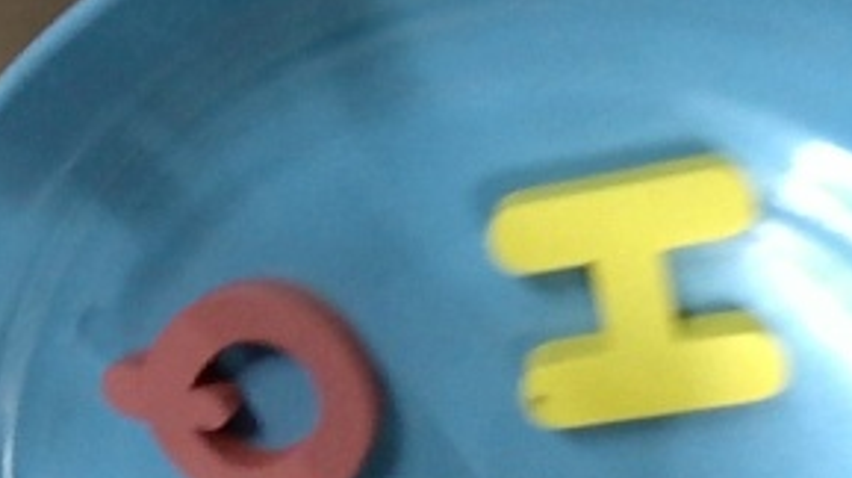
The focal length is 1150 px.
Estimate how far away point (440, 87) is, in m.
0.142
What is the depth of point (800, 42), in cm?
12.9
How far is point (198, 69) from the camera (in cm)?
14.2
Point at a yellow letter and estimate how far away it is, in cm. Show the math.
Position in the image: (650, 361)
Edges: (613, 172), (659, 415)
Size in pixels = √((659 - 613)² + (415 - 172)²) = 247 px
Real size ≈ 3.0 cm
Distance = focal length · real size / size in pixels = 1150 · 3.0 / 247 = 14.0 cm
